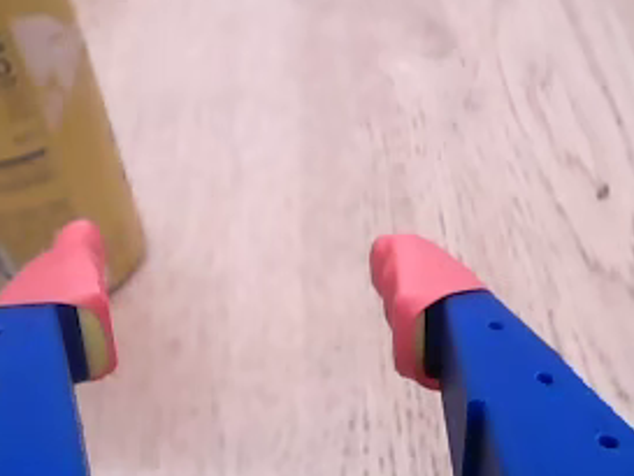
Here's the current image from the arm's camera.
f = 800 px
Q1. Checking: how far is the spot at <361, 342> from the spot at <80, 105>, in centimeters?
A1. Roughly 10.5 cm.

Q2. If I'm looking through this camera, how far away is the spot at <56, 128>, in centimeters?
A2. 21.3 cm from the camera.

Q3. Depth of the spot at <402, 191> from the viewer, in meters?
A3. I'd say 0.281 m.

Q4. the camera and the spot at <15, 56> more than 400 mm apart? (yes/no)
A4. no

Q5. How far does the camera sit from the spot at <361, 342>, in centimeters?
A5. The depth is 24.0 cm.

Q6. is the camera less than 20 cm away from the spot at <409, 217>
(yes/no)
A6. no

